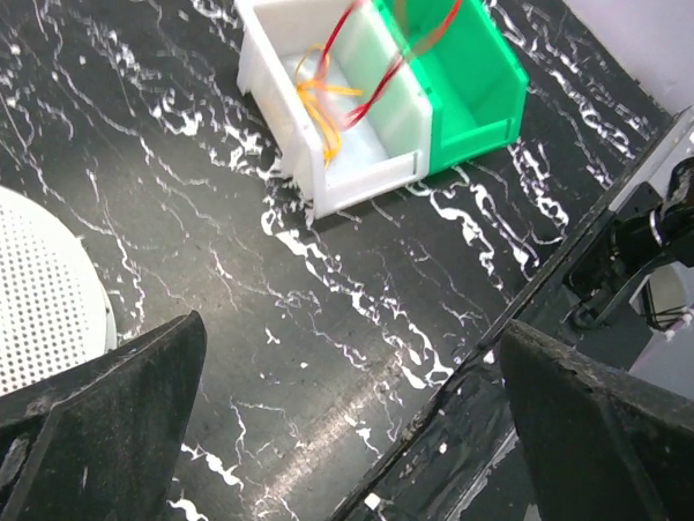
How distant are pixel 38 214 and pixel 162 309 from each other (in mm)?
110

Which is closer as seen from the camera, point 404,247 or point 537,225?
point 404,247

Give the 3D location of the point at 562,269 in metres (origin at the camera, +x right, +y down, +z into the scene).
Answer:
(0.229, 0.010, 0.523)

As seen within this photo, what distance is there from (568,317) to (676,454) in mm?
481

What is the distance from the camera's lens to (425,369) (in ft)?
1.439

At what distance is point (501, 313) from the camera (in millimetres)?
481

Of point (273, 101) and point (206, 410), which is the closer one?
point (206, 410)

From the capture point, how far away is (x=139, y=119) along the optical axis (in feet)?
1.389

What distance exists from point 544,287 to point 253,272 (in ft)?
0.969

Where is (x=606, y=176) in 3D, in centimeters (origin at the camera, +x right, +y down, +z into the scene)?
(31.0, -10.0, 58.7)

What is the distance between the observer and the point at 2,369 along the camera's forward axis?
11.09 inches

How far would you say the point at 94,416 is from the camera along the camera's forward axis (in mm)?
87

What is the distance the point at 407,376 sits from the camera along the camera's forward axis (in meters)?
0.431

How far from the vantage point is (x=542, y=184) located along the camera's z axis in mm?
548

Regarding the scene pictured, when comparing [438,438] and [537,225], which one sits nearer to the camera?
[438,438]

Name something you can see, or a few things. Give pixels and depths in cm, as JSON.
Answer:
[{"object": "disc", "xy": [2, 251], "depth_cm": 29.9}, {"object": "white bin", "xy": [320, 89], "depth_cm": 48.7}]

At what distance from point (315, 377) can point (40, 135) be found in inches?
11.38

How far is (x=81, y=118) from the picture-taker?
1.337 feet
